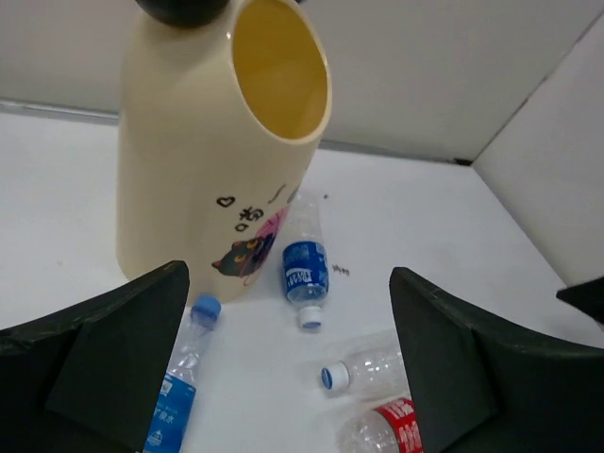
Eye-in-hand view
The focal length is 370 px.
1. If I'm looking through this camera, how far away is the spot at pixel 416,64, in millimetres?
The estimated depth of the spot at pixel 416,64 from the camera is 764 mm.
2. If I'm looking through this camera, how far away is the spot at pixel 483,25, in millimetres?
The estimated depth of the spot at pixel 483,25 from the camera is 729 mm.
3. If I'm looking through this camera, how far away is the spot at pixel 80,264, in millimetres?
The estimated depth of the spot at pixel 80,264 from the camera is 447 mm.
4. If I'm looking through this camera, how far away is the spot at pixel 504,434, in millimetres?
The estimated depth of the spot at pixel 504,434 from the camera is 68 mm.
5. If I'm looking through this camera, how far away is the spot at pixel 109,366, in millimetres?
The estimated depth of the spot at pixel 109,366 from the camera is 91 mm.
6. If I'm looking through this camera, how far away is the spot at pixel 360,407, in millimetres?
The estimated depth of the spot at pixel 360,407 from the camera is 456 mm.
